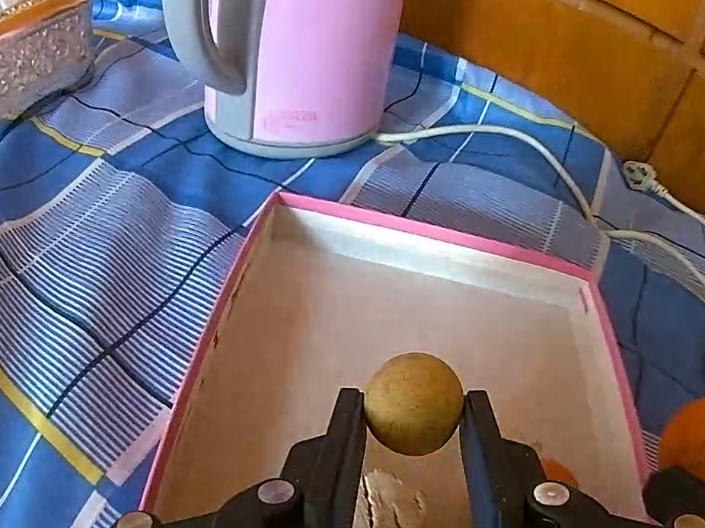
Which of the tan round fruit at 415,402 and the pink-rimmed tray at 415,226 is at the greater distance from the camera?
That would be the pink-rimmed tray.
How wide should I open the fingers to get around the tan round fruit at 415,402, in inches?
Just about 0.9 in.
